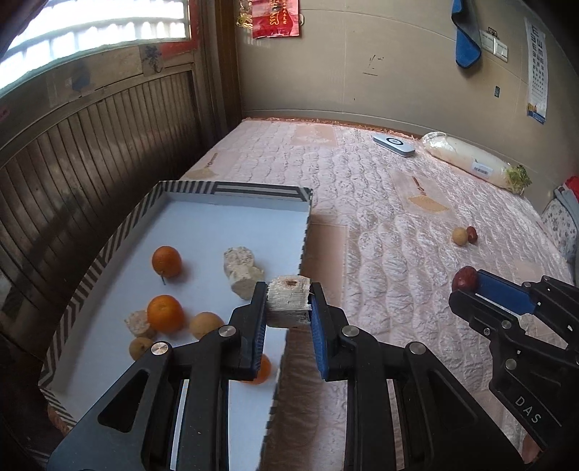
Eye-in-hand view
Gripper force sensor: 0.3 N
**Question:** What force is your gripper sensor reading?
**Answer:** My gripper force sensor is reading 0.3 N.

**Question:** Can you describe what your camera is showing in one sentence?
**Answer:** A black gripper holds a small pale object above a light patterned table, beside a white tray with a striped rim that contains several roundish items.

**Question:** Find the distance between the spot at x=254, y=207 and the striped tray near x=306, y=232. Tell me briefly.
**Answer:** ~0.106m

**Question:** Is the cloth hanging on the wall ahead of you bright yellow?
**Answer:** No, it's blue.

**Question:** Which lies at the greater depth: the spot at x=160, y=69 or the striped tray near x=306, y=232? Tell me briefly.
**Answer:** The more distant is the spot at x=160, y=69.

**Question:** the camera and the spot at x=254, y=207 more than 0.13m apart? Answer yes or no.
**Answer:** yes

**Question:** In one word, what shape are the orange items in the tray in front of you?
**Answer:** Round

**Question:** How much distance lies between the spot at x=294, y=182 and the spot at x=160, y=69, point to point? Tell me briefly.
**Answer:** ~0.412m

